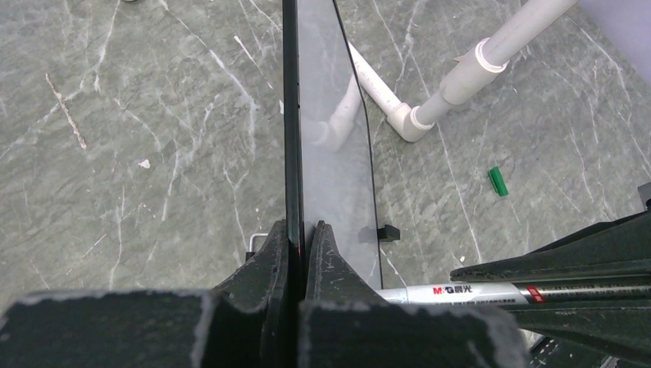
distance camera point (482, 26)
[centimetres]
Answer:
Estimated at 58.2 cm.
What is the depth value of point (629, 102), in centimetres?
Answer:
Point (629, 102) sits about 60.5 cm away.
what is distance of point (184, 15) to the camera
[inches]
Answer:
I'd estimate 18.3 in.
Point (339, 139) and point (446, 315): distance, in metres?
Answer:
Around 0.184 m.
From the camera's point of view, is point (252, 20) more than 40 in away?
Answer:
No.
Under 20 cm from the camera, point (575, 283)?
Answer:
Yes.
